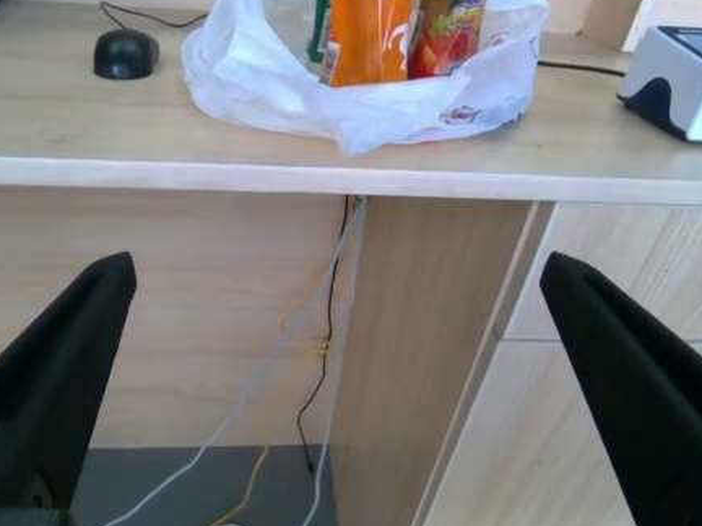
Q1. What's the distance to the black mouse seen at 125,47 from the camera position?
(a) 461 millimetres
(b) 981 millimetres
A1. (a) 461 millimetres

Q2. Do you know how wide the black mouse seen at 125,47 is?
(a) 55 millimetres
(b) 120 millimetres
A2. (a) 55 millimetres

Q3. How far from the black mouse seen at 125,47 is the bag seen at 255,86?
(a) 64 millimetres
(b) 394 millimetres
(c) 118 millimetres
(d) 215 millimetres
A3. (d) 215 millimetres

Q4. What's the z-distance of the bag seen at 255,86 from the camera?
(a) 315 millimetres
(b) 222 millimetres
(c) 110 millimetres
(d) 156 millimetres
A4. (a) 315 millimetres

